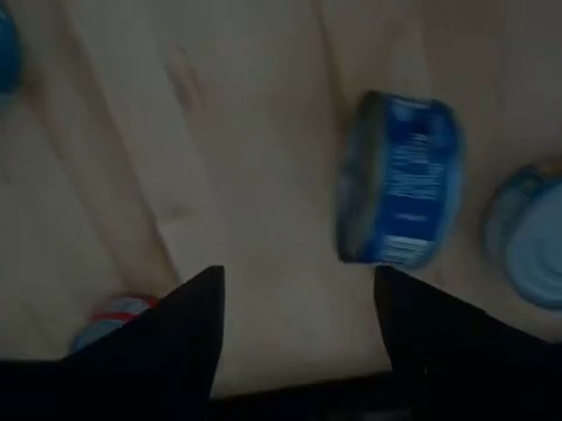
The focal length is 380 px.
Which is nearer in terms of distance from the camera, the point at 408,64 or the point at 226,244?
the point at 408,64

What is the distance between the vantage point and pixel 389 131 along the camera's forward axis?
0.507 ft

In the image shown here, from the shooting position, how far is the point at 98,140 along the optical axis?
235 mm

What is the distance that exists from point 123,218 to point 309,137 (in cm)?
13.8

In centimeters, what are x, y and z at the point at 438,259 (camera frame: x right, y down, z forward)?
(10.4, 3.2, 25.7)

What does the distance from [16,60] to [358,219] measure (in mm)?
214

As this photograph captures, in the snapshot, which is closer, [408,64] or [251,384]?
[408,64]

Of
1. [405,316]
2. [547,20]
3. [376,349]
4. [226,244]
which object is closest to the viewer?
[405,316]

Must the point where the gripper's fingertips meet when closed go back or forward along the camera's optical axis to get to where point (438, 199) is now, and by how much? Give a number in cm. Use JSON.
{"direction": "forward", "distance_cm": 4.5}

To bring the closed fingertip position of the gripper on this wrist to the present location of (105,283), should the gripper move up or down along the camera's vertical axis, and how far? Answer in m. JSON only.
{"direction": "down", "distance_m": 0.036}

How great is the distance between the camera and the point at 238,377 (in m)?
0.310

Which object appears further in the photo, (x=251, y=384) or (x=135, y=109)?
(x=251, y=384)

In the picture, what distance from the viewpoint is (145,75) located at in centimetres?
21.8

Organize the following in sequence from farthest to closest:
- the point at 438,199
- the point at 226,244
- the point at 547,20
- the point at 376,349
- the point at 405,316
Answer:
the point at 376,349 > the point at 226,244 > the point at 547,20 > the point at 438,199 > the point at 405,316

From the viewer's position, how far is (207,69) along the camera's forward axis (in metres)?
0.215

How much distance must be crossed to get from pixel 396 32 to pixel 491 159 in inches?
3.68

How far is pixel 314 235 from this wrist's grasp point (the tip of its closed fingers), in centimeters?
14.6

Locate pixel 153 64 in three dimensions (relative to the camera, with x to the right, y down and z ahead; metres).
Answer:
(-0.073, -0.084, 0.215)

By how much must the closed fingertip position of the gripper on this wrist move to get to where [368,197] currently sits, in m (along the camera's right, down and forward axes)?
(0.032, -0.025, 0.053)

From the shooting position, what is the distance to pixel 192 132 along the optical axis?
230 mm

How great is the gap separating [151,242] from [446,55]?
0.216m

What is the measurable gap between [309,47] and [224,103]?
2.26 inches

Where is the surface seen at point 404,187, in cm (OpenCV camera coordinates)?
(4.9, -0.9, 15.4)

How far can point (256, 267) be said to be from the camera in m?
0.267

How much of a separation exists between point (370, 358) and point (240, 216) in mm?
152

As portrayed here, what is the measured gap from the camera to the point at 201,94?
22.1 centimetres

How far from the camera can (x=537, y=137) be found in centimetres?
22.2
